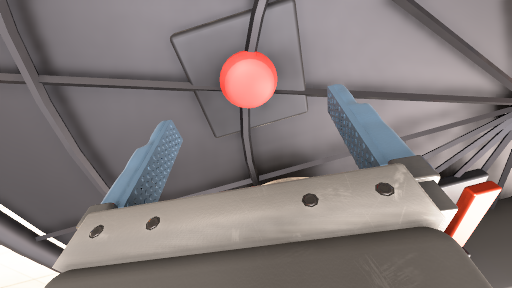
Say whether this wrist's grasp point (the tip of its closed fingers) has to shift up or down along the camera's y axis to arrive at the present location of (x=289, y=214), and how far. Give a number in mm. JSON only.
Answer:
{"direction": "down", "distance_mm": 41}

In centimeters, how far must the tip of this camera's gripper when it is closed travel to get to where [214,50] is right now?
6.2

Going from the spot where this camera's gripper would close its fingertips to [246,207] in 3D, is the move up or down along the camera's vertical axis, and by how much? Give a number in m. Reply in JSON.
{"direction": "down", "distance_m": 0.040}

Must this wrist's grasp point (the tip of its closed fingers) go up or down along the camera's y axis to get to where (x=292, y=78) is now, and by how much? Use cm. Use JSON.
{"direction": "up", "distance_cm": 3.8}

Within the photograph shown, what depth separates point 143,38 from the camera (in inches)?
6.68

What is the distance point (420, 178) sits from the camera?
72 mm

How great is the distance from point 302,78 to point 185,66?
0.10m

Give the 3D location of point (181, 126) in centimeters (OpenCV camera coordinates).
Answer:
(-7.7, -1.8, 21.9)

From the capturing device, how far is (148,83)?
17.7cm

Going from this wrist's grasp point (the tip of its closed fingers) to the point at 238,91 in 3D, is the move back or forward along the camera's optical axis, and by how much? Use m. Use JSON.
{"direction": "forward", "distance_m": 0.021}

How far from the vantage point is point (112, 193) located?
4.09 inches

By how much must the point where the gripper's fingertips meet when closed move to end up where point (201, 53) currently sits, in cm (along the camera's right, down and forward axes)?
(-3.8, -5.1, 1.5)

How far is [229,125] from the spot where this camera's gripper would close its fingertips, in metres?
0.06

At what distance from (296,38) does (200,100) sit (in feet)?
0.32

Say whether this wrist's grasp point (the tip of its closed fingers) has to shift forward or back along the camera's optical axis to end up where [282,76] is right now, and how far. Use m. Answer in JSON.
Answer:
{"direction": "forward", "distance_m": 0.034}

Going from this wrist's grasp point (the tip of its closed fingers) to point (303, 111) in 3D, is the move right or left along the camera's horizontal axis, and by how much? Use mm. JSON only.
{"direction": "right", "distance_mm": 52}

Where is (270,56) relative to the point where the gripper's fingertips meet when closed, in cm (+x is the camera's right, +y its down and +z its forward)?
(1.7, -5.2, 2.3)

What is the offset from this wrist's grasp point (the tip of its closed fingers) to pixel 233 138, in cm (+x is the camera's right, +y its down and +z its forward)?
(-2.0, 1.5, 8.3)

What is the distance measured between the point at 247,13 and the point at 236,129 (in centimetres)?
10.0

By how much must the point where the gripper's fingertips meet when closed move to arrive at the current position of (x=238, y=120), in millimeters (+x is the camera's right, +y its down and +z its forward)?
(-12, -2, 54)
